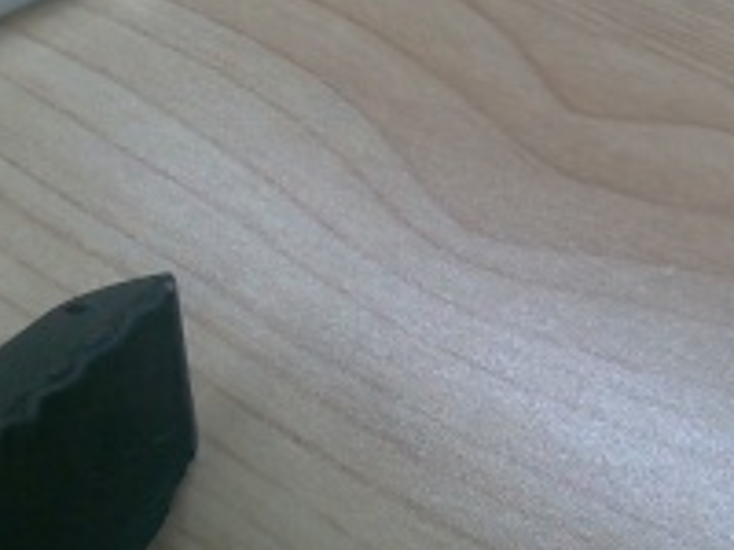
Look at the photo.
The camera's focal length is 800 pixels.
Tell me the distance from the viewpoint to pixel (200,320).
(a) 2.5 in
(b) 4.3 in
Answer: (b) 4.3 in
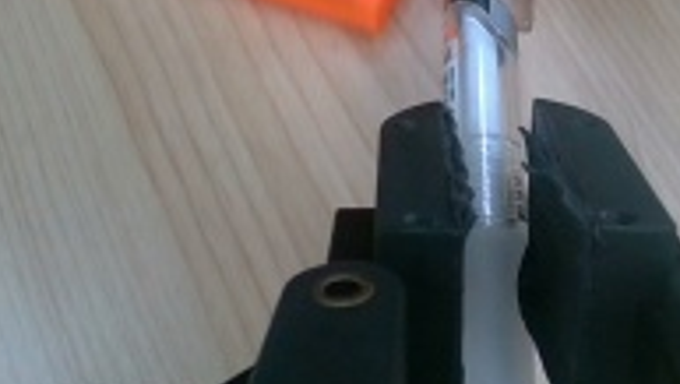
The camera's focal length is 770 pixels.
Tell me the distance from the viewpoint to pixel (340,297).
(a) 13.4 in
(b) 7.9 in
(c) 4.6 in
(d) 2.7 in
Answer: (d) 2.7 in
